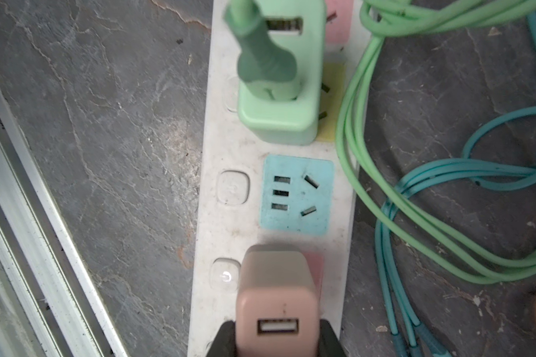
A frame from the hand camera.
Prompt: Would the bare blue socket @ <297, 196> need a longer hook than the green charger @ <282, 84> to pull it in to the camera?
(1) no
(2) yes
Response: 2

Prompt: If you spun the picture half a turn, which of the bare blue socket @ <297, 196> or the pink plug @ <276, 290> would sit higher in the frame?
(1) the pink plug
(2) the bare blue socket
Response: 1

